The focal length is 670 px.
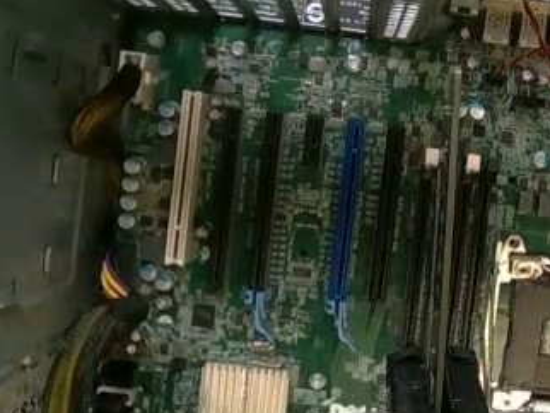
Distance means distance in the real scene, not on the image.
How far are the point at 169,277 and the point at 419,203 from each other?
13.1 cm

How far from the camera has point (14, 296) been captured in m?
0.277

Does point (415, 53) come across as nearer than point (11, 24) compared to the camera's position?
No

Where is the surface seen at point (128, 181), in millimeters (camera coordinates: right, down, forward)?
(-71, -12, 346)

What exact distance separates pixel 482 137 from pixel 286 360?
0.153 m

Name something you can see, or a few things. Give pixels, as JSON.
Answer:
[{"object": "ram", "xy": [448, 195]}]

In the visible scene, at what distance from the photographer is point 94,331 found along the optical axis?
0.278 metres

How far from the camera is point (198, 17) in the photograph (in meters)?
0.345

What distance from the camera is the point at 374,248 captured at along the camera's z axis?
0.341 meters

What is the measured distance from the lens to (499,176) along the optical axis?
13.16 inches

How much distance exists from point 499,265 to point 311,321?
0.101 m

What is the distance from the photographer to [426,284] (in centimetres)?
34.0

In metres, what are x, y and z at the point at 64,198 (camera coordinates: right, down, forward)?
(-0.091, -0.004, 0.311)

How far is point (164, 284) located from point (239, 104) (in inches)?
3.83

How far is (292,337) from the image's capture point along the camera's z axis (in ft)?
1.151

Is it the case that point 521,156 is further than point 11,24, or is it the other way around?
point 521,156

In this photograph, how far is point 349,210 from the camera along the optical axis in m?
0.336

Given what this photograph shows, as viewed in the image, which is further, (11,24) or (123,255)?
(123,255)
